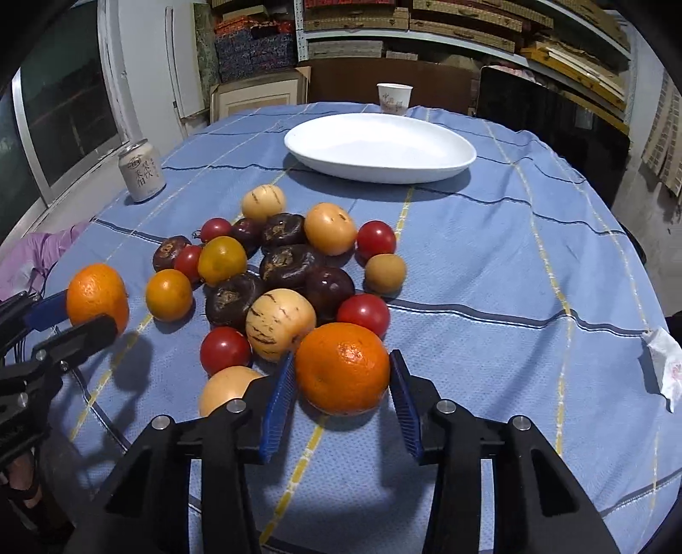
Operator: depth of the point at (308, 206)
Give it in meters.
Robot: The depth is 0.249m.
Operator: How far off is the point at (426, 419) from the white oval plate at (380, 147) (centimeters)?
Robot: About 36.8cm, straight-line.
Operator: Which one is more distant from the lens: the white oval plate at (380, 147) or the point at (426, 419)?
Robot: The white oval plate at (380, 147) is further.
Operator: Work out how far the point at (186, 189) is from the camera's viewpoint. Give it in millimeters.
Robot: The point at (186, 189) sits about 303mm away.
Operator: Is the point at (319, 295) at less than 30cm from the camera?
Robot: Yes.
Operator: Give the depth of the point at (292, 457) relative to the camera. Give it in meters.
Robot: Looks like 0.112m.
